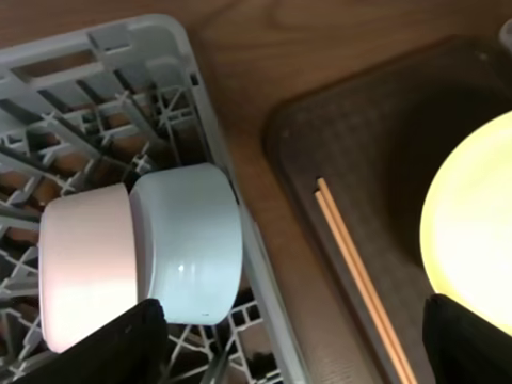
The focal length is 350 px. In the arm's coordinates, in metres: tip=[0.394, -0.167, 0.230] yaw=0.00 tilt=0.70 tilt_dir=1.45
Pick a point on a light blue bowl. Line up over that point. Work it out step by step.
Light blue bowl: pixel (182, 198)
Spot straight below the gripper: (264, 293)
Error right in the picture ≈ -0.053 m
Error up in the picture ≈ 0.057 m
Picture right, in the arm's axes = (cos(yaw), sin(yaw)) = (cos(0.00), sin(0.00)) = (1.000, 0.000)
Picture up, in the arm's axes = (-sin(yaw), cos(yaw)) = (0.000, 1.000)
Move = error right × picture right + error up × picture up = -0.053 × (1.000, 0.000) + 0.057 × (0.000, 1.000) = (-0.053, 0.057) m
New position = tip + move = (0.394, -0.167) + (-0.053, 0.057) = (0.341, -0.110) m
Distance to move = √((-0.053)² + 0.057²) = 0.078 m
Already lined up (within 0.02 m)? 0.078 ≥ 0.02, so no
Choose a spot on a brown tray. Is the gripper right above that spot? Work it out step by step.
Brown tray: pixel (367, 134)
Spot straight below the gripper: (264, 293)
Error right in the picture ≈ 0.106 m
Error up in the picture ≈ 0.156 m
Picture right, in the arm's axes = (cos(yaw), sin(yaw)) = (cos(0.00), sin(0.00)) = (1.000, 0.000)
Picture up, in the arm's axes = (-sin(yaw), cos(yaw)) = (0.000, 1.000)
Move = error right × picture right + error up × picture up = 0.106 × (1.000, 0.000) + 0.156 × (0.000, 1.000) = (0.106, 0.156) m
New position = tip + move = (0.394, -0.167) + (0.106, 0.156) = (0.500, -0.011) m
Distance to move = √(0.106² + 0.156²) = 0.189 m
Lined up (within 0.02 m)? 0.189 ≥ 0.02, so no
